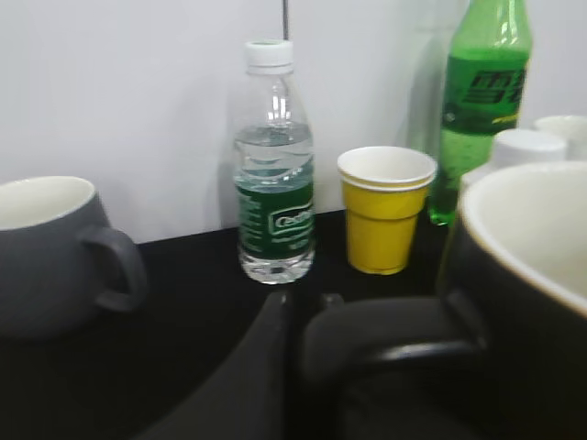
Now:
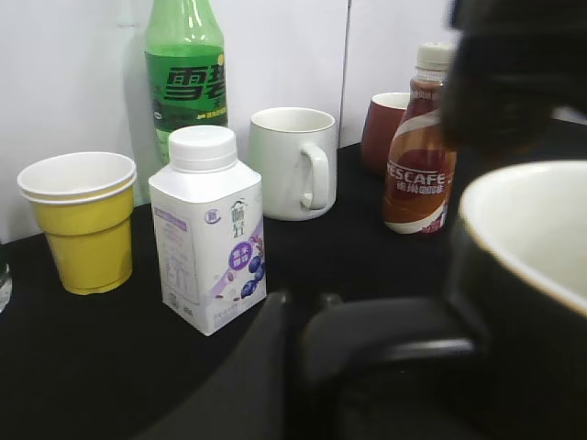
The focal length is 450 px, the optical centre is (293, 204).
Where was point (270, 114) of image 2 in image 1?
[552, 123]
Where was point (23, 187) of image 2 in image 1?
[340, 167]
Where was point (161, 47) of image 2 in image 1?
[470, 51]
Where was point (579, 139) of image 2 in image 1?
out of view
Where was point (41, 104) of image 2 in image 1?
[345, 99]
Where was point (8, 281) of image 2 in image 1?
[310, 249]
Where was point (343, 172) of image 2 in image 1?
out of view
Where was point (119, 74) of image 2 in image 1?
[410, 76]
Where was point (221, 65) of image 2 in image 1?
[525, 70]
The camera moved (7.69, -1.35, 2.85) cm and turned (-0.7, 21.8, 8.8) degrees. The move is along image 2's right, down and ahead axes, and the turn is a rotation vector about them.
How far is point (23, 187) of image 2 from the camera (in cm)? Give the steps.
Same point in image 1: (340, 167)
Lens distortion: small
Without the rotation = (340, 167) rotated by (0.7, -21.8, -8.8) degrees = (159, 167)
Disparity in x = 159 - 23 = 136 px
Pixels from centre = 159 - 293 = -134 px
Depth = (focal length × move right - pixels from centre × move ahead) / disparity = (450 × 7.69 - (-134) × 2.85) / 136 = (3460.5 - (-381.9)) / 136 = 3842.4 / 136 = 28.3 cm
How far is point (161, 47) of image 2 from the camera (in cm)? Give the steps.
Same point in image 1: (470, 51)
Lens distortion: small
Without the rotation = (470, 51) rotated by (0.7, -21.8, -8.8) degrees = (267, 43)
Disparity in x = 267 - 161 = 106 px
Pixels from centre = 267 - 293 = -26 px
Depth = (focal length × move right - pixels from centre × move ahead) / disparity = (450 × 7.69 - (-26) × 2.85) / 106 = (3460.5 - (-74.1)) / 106 = 3534.6 / 106 = 33.3 cm
